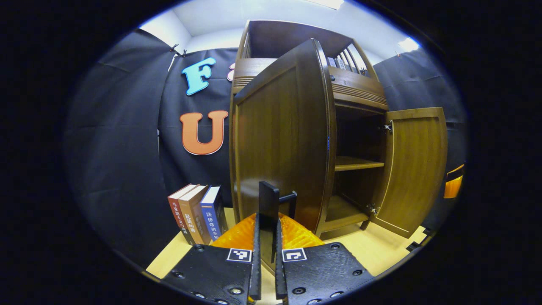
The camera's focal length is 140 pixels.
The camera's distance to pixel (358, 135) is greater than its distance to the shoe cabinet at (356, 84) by 22cm.
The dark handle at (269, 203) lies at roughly 12cm from the camera.
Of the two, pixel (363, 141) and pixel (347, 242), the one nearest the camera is pixel (347, 242).
